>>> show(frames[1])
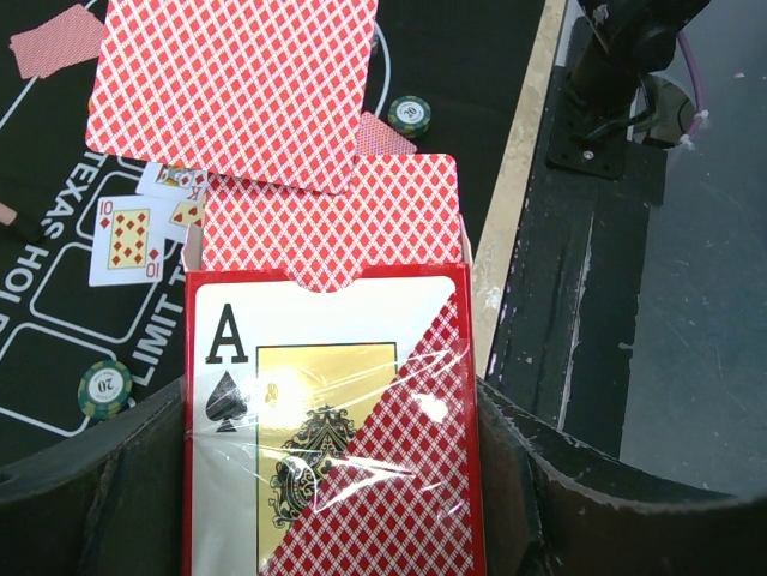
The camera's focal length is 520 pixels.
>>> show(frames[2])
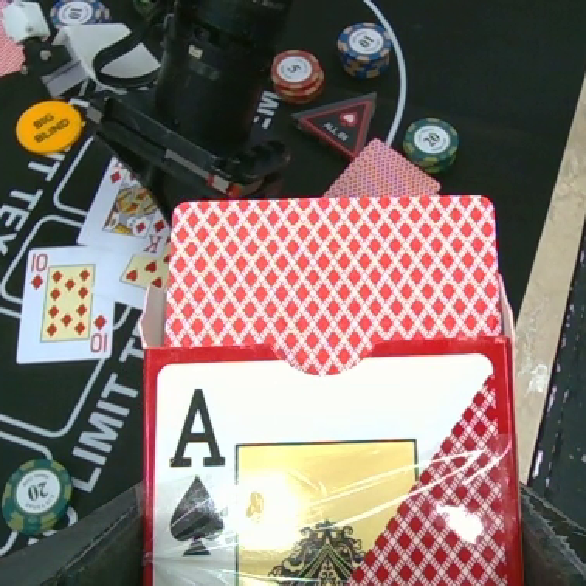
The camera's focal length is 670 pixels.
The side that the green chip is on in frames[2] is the left.
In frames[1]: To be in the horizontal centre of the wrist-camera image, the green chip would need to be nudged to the right.
